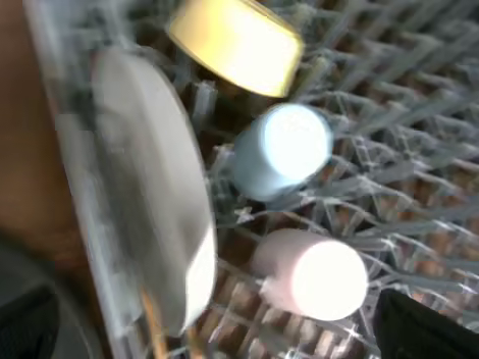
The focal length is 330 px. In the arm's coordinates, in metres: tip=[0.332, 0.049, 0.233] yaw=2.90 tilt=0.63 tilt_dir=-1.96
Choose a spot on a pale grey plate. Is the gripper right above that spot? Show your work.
Pale grey plate: at (159, 194)
Going straight down, the gripper lands at: (201, 281)
Error right in the image: about -0.020 m
Error up in the image: about 0.041 m
Image right, in the arm's axes = (cos(yaw), sin(yaw)) = (cos(2.90), sin(2.90)) = (-0.971, 0.239)
Image up, in the arm's axes = (-sin(yaw), cos(yaw)) = (-0.239, -0.971)
Move = error right * image right + error up * image up = -0.020 * (-0.971, 0.239) + 0.041 * (-0.239, -0.971) = (0.010, -0.045) m
Target = tip + move = (0.332, 0.049) + (0.010, -0.045) = (0.342, 0.004) m
Distance to move = sqrt(0.010^2 + (-0.045)^2) = 0.046 m
Lined up (within 0.02 m)? 0.046 >= 0.02, so no
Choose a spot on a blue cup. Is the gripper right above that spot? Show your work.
Blue cup: at (284, 148)
Going straight down, the gripper lands at: (201, 281)
Error right in the image: about 0.065 m
Error up in the image: about 0.088 m
Image right, in the arm's axes = (cos(yaw), sin(yaw)) = (cos(2.90), sin(2.90)) = (-0.971, 0.239)
Image up, in the arm's axes = (-sin(yaw), cos(yaw)) = (-0.239, -0.971)
Move = error right * image right + error up * image up = 0.065 * (-0.971, 0.239) + 0.088 * (-0.239, -0.971) = (-0.084, -0.070) m
Target = tip + move = (0.332, 0.049) + (-0.084, -0.070) = (0.248, -0.021) m
Distance to move = sqrt((-0.084)^2 + (-0.070)^2) = 0.109 m
Lined up (within 0.02 m)? 0.109 >= 0.02, so no
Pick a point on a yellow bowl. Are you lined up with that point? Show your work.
Yellow bowl: at (238, 46)
Going straight down, the gripper lands at: (201, 281)
Error right in the image: about 0.030 m
Error up in the image: about 0.166 m
Image right, in the arm's axes = (cos(yaw), sin(yaw)) = (cos(2.90), sin(2.90)) = (-0.971, 0.239)
Image up, in the arm's axes = (-sin(yaw), cos(yaw)) = (-0.239, -0.971)
Move = error right * image right + error up * image up = 0.030 * (-0.971, 0.239) + 0.166 * (-0.239, -0.971) = (-0.069, -0.154) m
Target = tip + move = (0.332, 0.049) + (-0.069, -0.154) = (0.263, -0.105) m
Distance to move = sqrt((-0.069)^2 + (-0.154)^2) = 0.169 m
Lined up (within 0.02 m)? 0.169 >= 0.02, so no
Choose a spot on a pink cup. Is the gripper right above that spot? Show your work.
Pink cup: at (315, 275)
Going straight down, the gripper lands at: (201, 281)
Error right in the image: about 0.085 m
Error up in the image: about -0.004 m
Image right, in the arm's axes = (cos(yaw), sin(yaw)) = (cos(2.90), sin(2.90)) = (-0.971, 0.239)
Image up, in the arm's axes = (-sin(yaw), cos(yaw)) = (-0.239, -0.971)
Move = error right * image right + error up * image up = 0.085 * (-0.971, 0.239) + (-0.004) * (-0.239, -0.971) = (-0.082, 0.024) m
Target = tip + move = (0.332, 0.049) + (-0.082, 0.024) = (0.250, 0.073) m
Distance to move = sqrt((-0.082)^2 + 0.024^2) = 0.085 m
Lined up (within 0.02 m)? 0.085 >= 0.02, so no
